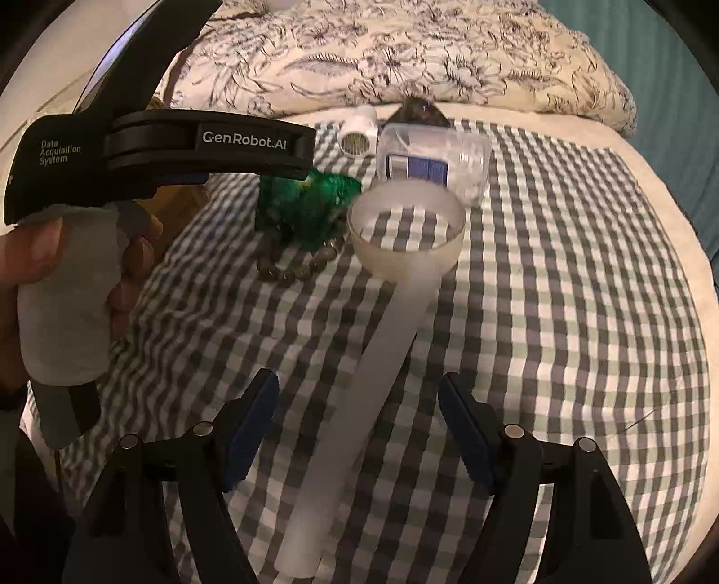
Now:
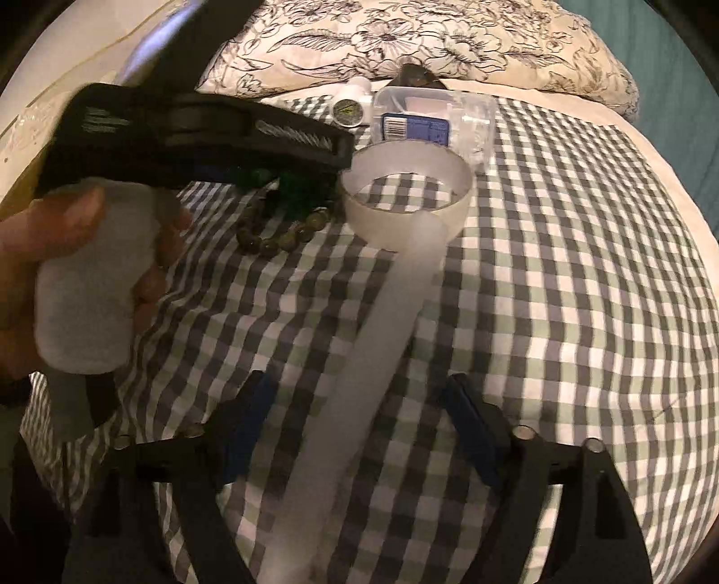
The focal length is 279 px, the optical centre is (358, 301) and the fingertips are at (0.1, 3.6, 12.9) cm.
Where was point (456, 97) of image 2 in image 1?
[455, 135]
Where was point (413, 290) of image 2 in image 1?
[409, 320]
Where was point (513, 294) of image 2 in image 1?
[498, 321]
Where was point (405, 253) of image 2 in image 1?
[403, 287]
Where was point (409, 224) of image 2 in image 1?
[408, 262]
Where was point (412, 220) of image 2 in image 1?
[410, 259]
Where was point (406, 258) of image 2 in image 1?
[404, 292]
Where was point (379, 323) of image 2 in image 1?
[381, 346]
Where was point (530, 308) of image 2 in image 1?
[512, 333]
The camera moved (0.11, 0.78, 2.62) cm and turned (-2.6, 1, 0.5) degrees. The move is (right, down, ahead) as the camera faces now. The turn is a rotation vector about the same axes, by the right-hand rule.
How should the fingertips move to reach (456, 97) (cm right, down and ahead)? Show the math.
In image 1: (455, 135)
Lens distortion: too large to triangulate
Depth by eye ≈ 15.1 cm
Right of the camera ≈ 7.0 cm
Down from the camera ≈ -14.7 cm
From the fingertips = (right, down, depth) - fingertips = (7.0, -14.7, 15.1) - (0.1, 3.6, 12.9) = (6.9, -18.3, 2.2) cm
If I closed now, would that point be between the fingertips? no
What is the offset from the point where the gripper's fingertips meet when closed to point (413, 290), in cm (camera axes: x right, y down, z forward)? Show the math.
In image 1: (409, 320)
Lens distortion: small
Without the rotation = (409, 320) rotated by (2.6, -1, -0.5) degrees = (404, 307)
Disparity in y = 307 - 290 = 17 px
Pixels from centre = 307 - 301 = 6 px
Depth = (focal length * move down - pixels from centre * move ahead) / disparity = (279 * 0.78 - 6 * 2.62) / 17 = (217.62 - 15.72) / 17 = 201.9 / 17 = 11.9 cm
Right of the camera = (x - centre x) * depth / focal length = (413 - 358) * 11.9 / 279 = 2.3 cm
Down from the camera = (y - centre y) * depth / focal length = (290 - 301) * 11.9 / 279 = -0.5 cm
From the fingertips = (right, down, depth) - fingertips = (2.3, -0.5, 11.9) - (0.1, 3.6, 12.9) = (2.2, -4.1, -1.0) cm
If I closed now, would that point be between the fingertips? no
